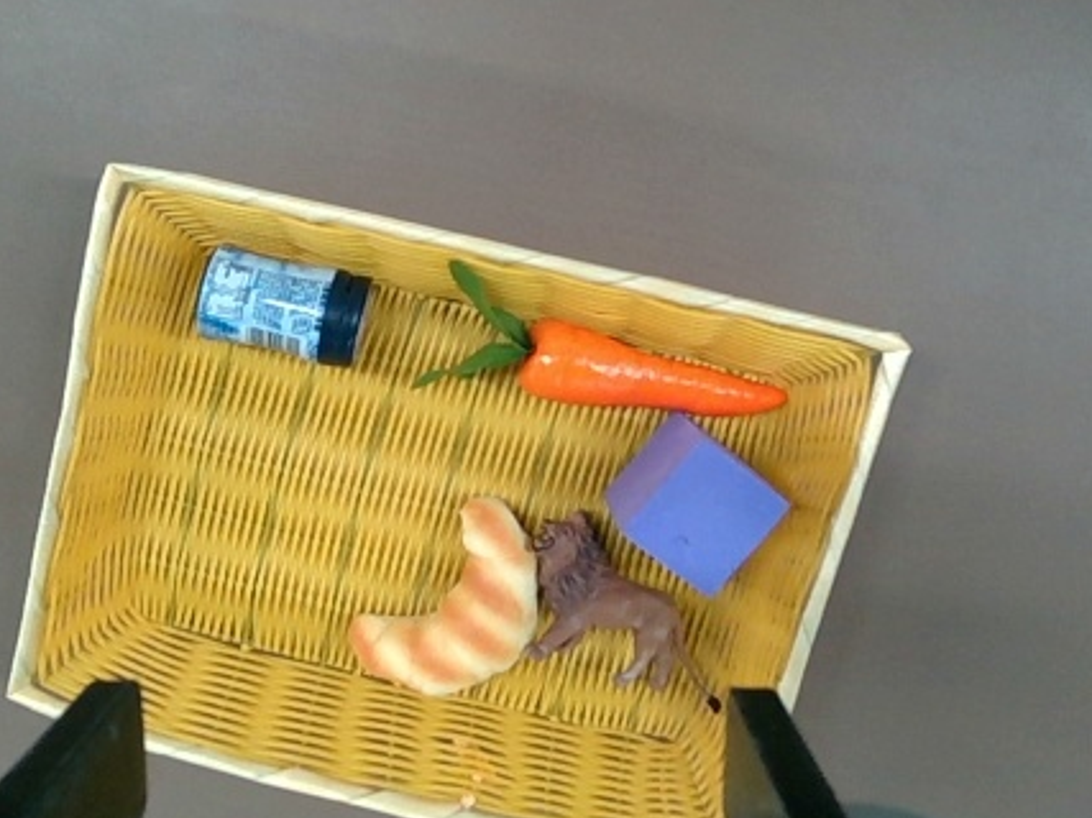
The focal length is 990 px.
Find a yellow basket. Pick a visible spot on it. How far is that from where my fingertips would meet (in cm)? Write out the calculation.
Where the fingertips would meet: at (445, 709), depth ≈ 16.4 cm
Yellow basket: at (172, 576), depth ≈ 54.5 cm
Ahead = object depth - fingertip depth = 54.5 - 16.4 = 38.1 cm
Right of the fingertips ≈ -17.6 cm
Down from the fingertips ≈ 6.6 cm
Total distance = √(ahead² + right² + down²) = √(38.1² + (-17.6)² + 6.6²) = 42.5 cm
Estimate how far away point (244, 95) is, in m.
0.513
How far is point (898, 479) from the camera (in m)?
0.540
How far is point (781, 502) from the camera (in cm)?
47.0
